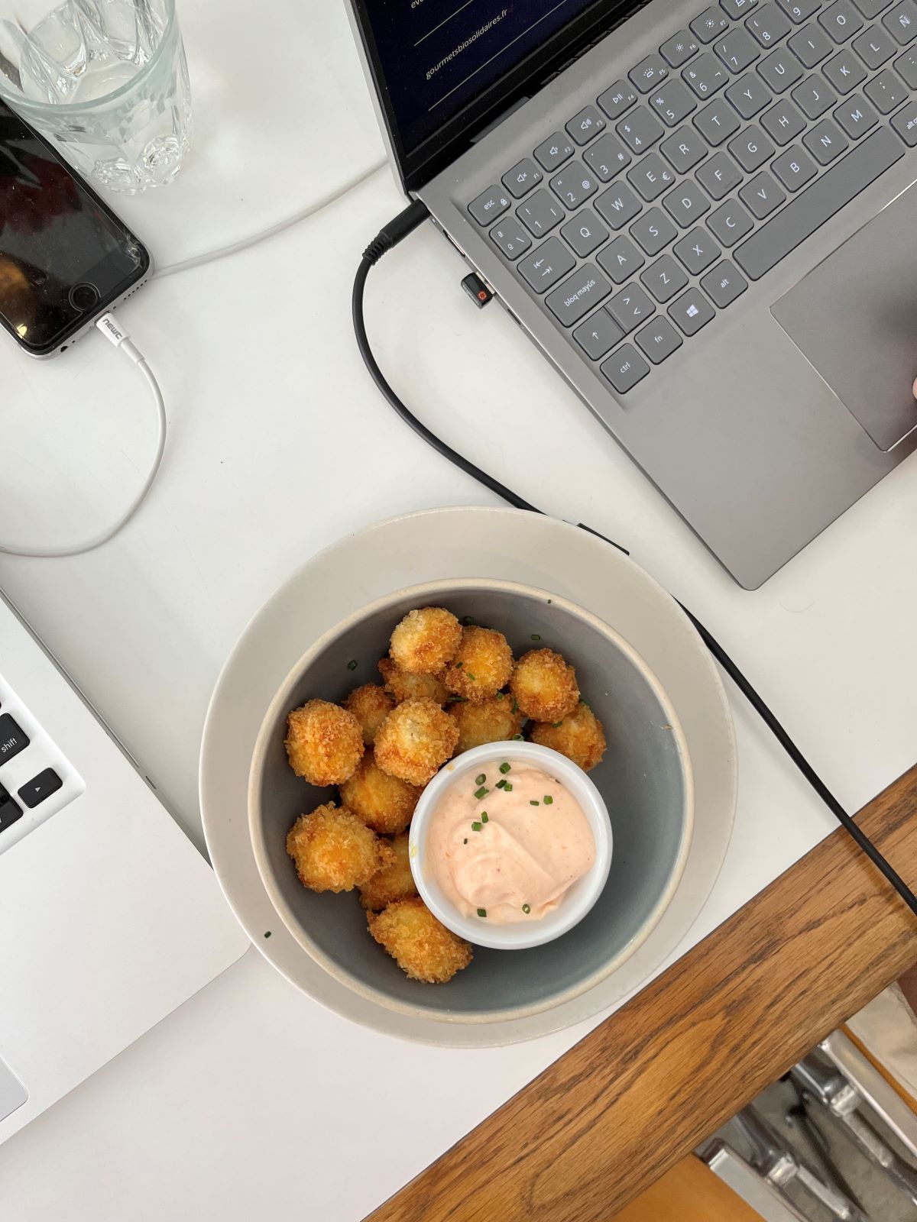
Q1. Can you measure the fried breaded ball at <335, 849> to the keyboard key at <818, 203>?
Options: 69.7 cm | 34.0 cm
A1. 34.0 cm

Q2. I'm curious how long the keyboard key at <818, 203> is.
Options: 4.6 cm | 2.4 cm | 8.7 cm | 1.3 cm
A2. 8.7 cm

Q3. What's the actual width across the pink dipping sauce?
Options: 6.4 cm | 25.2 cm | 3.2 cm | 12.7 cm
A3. 6.4 cm

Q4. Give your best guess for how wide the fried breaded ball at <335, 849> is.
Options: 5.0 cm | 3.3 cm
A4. 3.3 cm

